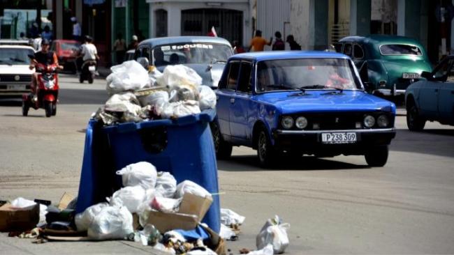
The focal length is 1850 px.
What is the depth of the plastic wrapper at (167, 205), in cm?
1529.4
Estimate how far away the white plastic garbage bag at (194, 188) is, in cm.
1529.4
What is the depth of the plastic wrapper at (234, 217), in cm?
1686.0
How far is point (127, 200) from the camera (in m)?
15.399
